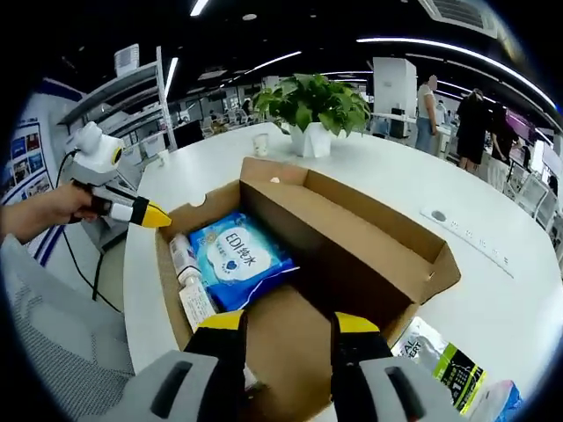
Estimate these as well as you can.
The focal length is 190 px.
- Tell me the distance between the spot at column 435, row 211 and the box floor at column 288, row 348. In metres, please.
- 0.406 metres
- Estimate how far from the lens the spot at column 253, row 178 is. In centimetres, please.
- 31.1 centimetres
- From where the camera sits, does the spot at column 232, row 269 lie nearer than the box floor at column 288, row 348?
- no
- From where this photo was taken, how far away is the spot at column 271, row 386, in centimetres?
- 13.4 centimetres
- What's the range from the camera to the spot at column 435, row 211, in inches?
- 12.9 inches
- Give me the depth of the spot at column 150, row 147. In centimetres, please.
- 152.6 centimetres
